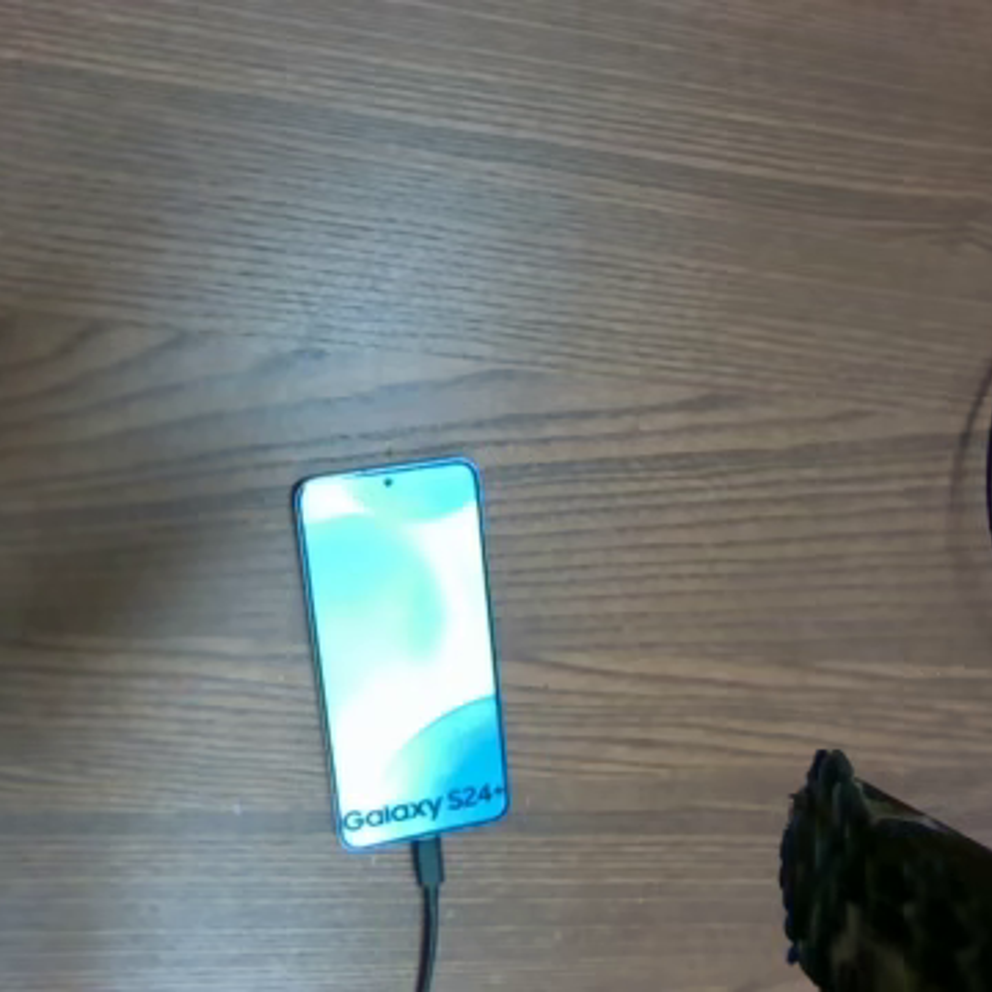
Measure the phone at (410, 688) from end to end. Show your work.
True size: about 15.8 cm
Edge pixels: (383, 469), (429, 836)
Size in the image = sqrt((429 - 383)^2 + (836 - 469)^2) = 370 px
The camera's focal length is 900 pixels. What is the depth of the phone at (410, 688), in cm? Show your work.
Depth = focal length * true size / size in the image = 900 * 15.8 / 370 = 38.4 cm
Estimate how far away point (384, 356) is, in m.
0.361
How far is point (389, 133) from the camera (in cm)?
35.1
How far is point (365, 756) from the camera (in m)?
0.372
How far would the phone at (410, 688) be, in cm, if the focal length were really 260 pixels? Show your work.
Depth = focal length * true size / size in the image = 260 * 15.8 / 370 = 11.1 cm
